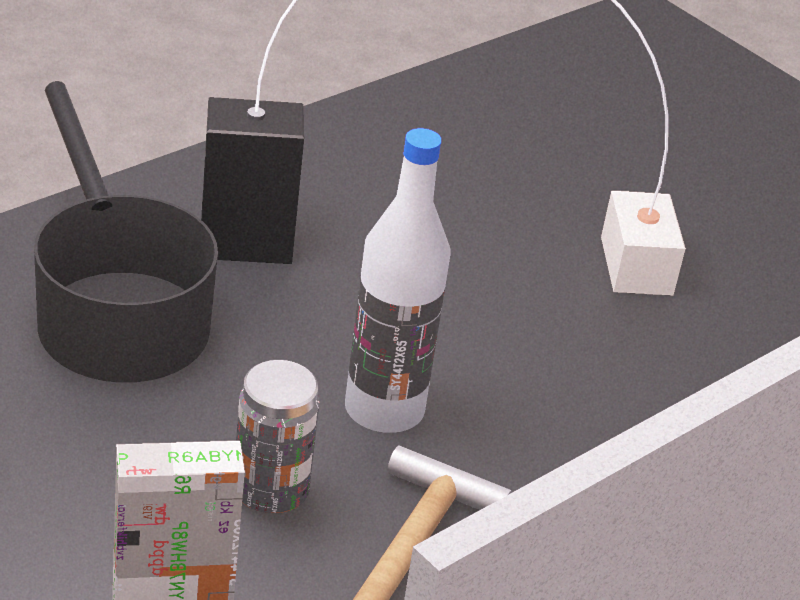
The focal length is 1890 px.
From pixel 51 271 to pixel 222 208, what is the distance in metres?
0.181

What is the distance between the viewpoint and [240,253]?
1.912 metres

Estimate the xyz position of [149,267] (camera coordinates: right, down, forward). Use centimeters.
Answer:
(-24.9, -3.2, 187.3)

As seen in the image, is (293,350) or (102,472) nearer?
(102,472)

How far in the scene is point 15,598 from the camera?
1.535 m

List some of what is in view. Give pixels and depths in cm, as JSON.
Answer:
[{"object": "pot", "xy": [121, 270], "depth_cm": 187.6}, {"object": "hammer", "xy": [424, 514], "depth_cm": 162.8}]

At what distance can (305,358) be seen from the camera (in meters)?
1.812

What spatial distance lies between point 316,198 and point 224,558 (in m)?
0.619

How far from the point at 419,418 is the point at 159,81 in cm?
184.6

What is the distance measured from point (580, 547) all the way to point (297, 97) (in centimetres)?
250.9

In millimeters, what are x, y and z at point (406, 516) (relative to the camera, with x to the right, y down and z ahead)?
(6, 191, 1660)

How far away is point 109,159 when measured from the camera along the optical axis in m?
3.254

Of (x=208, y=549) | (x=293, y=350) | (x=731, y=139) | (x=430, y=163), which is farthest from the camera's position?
(x=731, y=139)

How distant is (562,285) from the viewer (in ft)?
6.398

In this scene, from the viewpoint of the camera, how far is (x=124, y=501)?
4.704 feet

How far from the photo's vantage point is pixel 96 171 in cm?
184.3

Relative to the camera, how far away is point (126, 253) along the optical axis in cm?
186.4

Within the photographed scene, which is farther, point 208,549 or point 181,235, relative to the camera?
point 181,235
